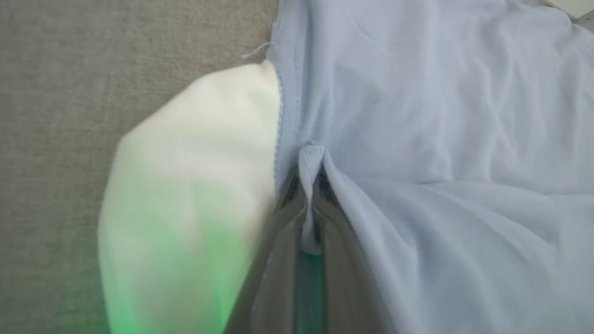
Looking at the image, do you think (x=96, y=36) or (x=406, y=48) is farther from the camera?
(x=406, y=48)

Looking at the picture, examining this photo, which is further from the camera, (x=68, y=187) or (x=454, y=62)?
(x=454, y=62)

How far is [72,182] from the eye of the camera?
6.6 centimetres

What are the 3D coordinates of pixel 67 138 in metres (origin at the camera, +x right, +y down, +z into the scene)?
(-0.067, -0.008, 0.067)

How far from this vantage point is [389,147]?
0.393 ft

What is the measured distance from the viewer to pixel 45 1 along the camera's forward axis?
7.0 centimetres

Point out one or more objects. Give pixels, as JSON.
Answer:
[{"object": "white neck panel", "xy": [183, 183]}]

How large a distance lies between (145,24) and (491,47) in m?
0.222

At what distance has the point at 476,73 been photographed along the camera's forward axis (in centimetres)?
15.3

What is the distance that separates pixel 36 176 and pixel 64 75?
0.031m

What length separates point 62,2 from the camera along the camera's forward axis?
71 mm

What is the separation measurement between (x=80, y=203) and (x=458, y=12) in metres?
0.241

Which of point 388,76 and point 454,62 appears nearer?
point 388,76

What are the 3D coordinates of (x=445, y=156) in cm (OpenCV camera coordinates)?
(8.2, -0.6, 12.8)

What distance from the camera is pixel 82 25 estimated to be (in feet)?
0.236

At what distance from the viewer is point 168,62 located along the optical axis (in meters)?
0.078

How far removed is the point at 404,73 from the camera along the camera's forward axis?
0.427 feet
